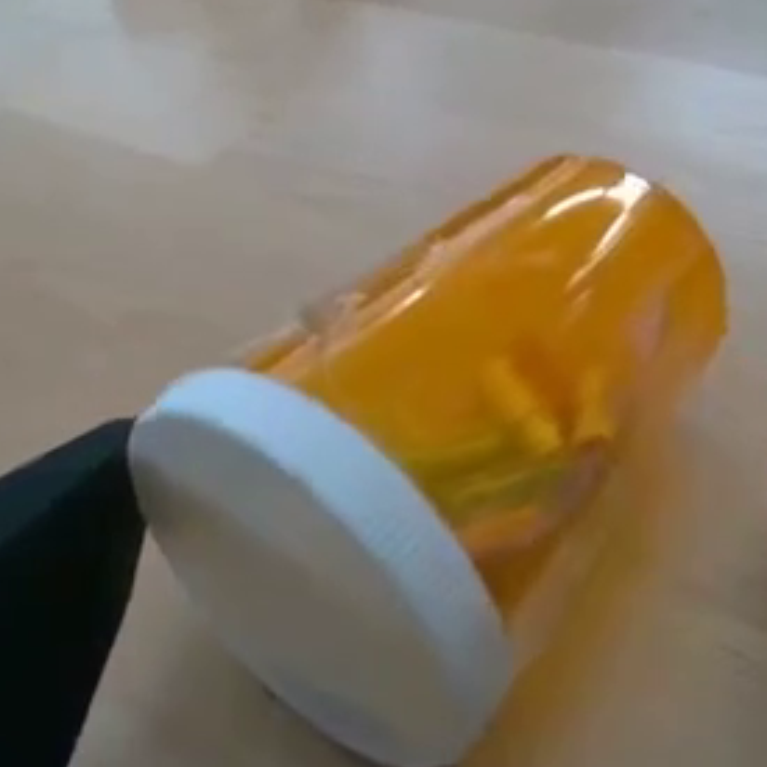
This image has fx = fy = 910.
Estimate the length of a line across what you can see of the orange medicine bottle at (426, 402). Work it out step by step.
Real size: about 7.4 cm
Opposite edges: (250, 665), (589, 160)
Size in the image = sqrt((589 - 250)^2 + (665 - 160)^2) = 608 px
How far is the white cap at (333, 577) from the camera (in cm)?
8.2
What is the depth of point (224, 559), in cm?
9.2
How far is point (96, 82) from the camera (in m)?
0.24
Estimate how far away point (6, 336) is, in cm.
16.4
